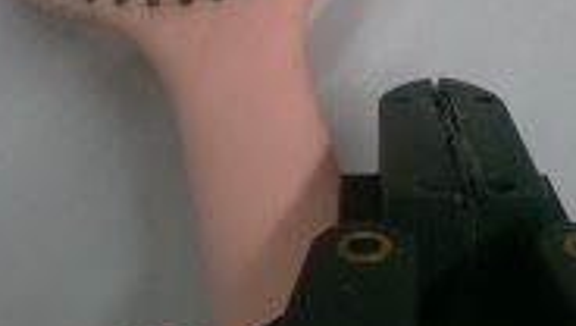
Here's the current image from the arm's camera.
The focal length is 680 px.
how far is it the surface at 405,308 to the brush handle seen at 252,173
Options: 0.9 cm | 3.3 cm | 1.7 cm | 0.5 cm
3.3 cm
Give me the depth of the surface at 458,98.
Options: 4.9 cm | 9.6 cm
9.6 cm
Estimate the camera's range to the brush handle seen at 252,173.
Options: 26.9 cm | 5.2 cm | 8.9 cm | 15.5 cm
8.9 cm
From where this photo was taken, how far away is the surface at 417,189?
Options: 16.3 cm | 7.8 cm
7.8 cm
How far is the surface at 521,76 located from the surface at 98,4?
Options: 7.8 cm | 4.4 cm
7.8 cm
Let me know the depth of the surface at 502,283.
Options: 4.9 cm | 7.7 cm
7.7 cm
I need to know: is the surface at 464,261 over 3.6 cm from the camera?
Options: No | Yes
Yes
